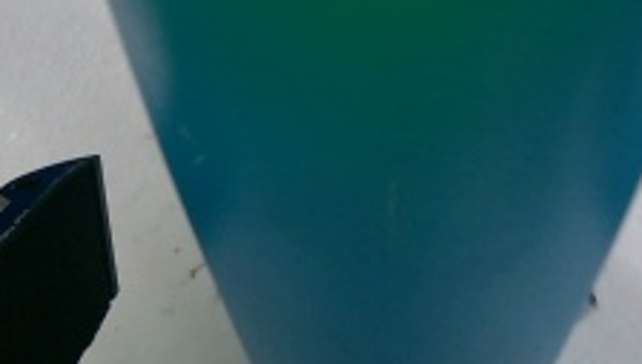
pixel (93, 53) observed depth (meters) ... 0.227
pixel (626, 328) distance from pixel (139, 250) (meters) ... 0.132
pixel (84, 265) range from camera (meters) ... 0.092
